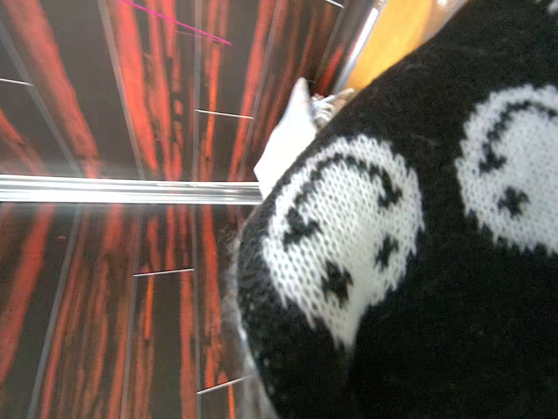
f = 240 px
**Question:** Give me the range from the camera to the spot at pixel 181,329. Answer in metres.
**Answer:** 0.501 metres

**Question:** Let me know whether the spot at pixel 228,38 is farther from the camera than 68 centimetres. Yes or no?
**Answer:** no

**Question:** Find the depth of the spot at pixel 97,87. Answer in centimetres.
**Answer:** 41.1 centimetres

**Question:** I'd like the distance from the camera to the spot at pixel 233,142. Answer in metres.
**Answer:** 0.567 metres

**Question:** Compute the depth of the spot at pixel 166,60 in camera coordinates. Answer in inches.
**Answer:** 15.5 inches

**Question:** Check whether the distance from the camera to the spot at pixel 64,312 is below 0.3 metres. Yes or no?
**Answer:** no

